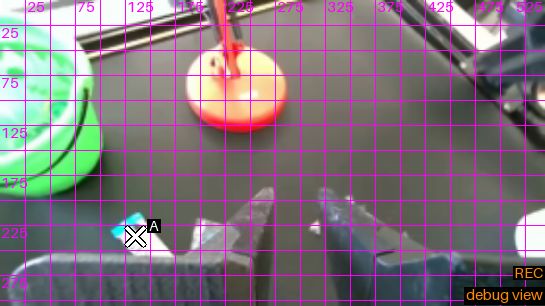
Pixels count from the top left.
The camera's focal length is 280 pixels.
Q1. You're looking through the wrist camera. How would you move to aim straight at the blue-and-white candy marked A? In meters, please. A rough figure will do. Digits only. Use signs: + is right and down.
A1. -0.17, +0.14

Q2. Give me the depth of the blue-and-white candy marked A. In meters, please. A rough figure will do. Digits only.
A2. 0.31

